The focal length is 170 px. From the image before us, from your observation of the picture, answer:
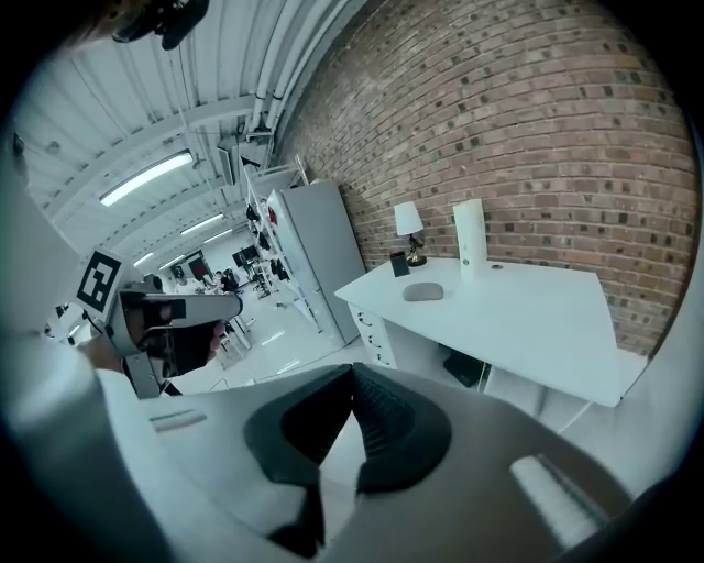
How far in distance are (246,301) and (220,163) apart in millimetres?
3522

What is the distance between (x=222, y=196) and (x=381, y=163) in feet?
13.391

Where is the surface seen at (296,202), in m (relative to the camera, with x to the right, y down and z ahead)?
(-0.435, -0.594, 1.145)

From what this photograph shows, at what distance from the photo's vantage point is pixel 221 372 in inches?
68.03

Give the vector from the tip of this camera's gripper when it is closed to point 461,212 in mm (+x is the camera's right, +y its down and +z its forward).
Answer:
(425, -323, 450)

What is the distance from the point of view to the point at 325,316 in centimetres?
150.5

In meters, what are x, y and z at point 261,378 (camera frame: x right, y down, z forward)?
(-1.006, 1.052, 1.511)

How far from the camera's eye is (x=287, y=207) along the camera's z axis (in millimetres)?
1117

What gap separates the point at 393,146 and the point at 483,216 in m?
0.665

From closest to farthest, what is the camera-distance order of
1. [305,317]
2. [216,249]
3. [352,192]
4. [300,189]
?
[300,189] < [352,192] < [305,317] < [216,249]

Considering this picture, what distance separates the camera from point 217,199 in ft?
9.951

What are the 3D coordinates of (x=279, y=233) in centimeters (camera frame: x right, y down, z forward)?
(-66.6, -43.1, 138.6)

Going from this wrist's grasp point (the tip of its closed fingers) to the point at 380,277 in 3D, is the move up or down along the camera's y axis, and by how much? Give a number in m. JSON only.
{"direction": "up", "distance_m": 0.078}

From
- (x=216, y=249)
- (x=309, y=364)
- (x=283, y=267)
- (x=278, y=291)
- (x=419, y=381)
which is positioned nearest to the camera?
(x=419, y=381)

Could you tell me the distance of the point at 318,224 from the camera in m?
1.274

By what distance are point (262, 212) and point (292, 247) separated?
627 mm

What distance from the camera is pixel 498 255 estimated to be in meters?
0.695

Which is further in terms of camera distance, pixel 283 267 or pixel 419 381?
pixel 283 267

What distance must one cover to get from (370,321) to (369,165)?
1.070m

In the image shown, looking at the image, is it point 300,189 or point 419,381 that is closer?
point 419,381

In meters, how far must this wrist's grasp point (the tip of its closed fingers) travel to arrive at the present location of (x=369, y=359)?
1.428

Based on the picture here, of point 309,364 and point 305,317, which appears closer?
point 309,364

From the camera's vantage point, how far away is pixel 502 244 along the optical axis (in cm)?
65.9

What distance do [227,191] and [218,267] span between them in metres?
2.452

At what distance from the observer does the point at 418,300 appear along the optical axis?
667mm

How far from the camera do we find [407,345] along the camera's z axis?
0.965 metres

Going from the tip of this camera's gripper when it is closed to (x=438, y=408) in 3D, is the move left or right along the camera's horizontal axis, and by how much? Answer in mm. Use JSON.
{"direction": "right", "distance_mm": 42}
